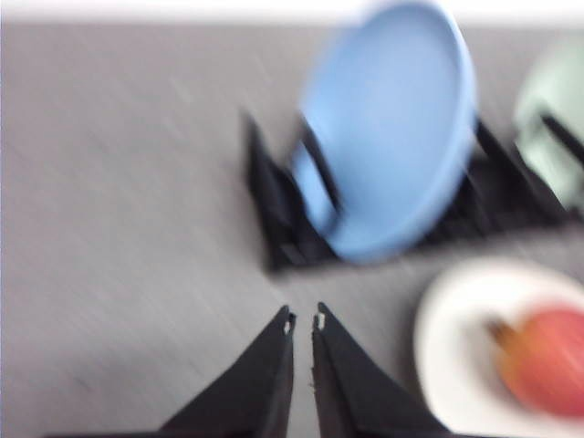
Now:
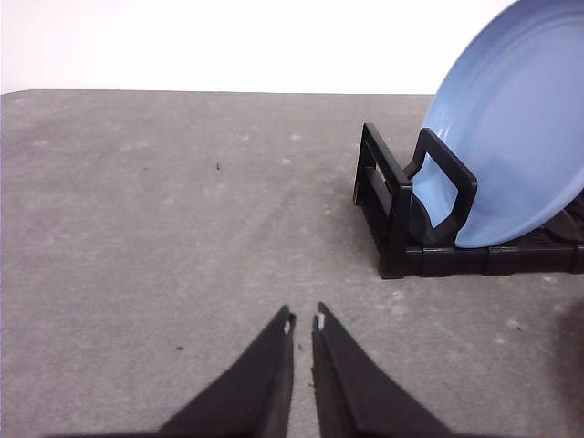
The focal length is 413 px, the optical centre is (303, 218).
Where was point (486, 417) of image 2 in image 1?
hidden
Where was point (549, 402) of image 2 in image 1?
hidden
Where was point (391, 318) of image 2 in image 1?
hidden
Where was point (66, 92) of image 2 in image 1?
out of view
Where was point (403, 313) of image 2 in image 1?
hidden
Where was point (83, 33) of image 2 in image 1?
out of view
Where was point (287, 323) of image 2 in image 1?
on the gripper
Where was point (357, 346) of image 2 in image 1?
on the gripper
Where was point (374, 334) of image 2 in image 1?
hidden
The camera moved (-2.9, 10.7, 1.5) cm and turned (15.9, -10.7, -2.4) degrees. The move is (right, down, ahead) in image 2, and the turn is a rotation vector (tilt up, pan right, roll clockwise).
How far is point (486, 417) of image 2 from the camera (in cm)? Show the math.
Match in image 1: hidden, so can't triangulate
Depth by eye ≈ 22.3 cm
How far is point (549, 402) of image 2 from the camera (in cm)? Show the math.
Match in image 1: hidden, so can't triangulate
Depth by eye ≈ 23.2 cm
